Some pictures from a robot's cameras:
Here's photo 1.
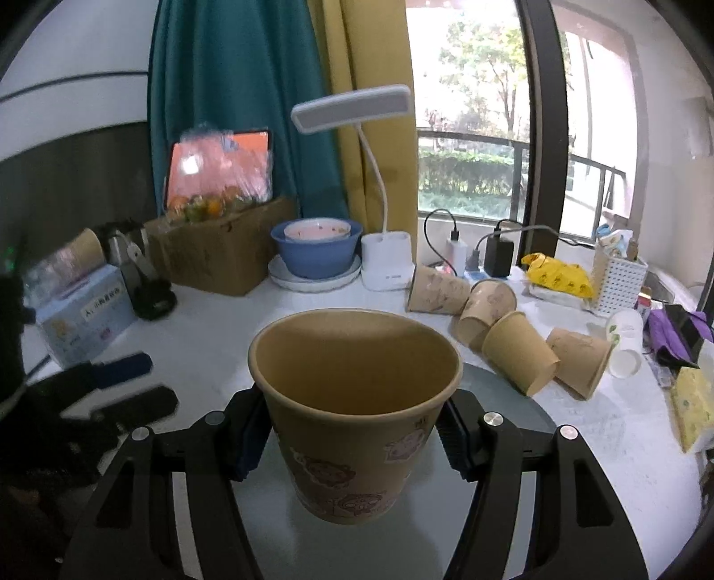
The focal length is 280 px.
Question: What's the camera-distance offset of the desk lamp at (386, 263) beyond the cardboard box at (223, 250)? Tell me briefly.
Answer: Something like 87 millimeters.

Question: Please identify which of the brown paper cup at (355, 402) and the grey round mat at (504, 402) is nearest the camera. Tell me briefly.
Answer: The brown paper cup is the nearer one.

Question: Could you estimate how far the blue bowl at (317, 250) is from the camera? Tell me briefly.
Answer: 434 millimeters or so.

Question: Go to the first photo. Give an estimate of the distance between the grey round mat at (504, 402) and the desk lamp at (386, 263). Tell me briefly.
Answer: 314 millimeters or so.

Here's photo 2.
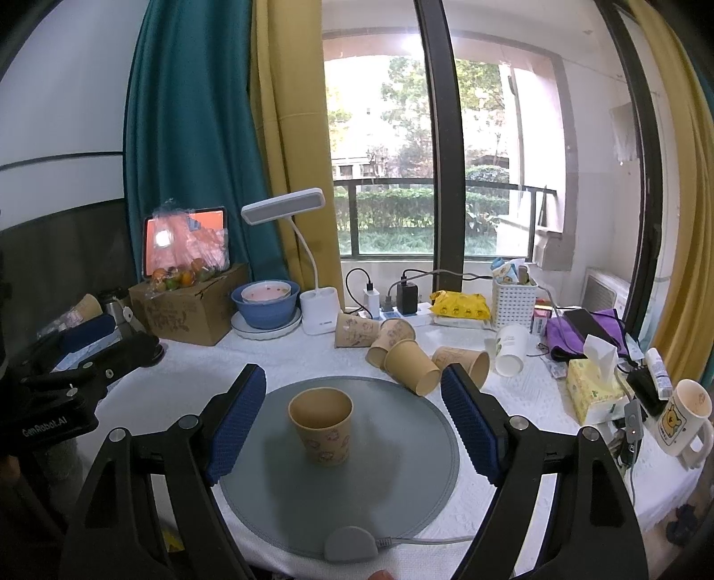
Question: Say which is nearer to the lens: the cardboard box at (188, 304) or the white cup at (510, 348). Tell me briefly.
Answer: Closer: the white cup

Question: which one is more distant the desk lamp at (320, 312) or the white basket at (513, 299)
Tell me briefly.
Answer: That would be the desk lamp.

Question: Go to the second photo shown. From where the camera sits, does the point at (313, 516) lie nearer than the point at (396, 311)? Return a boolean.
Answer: True

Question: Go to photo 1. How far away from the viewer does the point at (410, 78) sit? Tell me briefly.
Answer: Maybe 344 millimeters.

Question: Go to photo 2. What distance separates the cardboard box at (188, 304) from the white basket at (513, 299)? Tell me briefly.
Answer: 700 millimeters

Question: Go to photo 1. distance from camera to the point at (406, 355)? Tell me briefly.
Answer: It's about 111 millimeters away.

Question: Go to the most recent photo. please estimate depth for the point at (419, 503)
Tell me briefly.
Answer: Roughly 229 millimeters.

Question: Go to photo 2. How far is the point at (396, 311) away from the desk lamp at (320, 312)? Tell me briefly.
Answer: Around 181 millimeters, point to point.

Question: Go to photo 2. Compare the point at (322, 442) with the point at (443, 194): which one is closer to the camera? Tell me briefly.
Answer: the point at (322, 442)

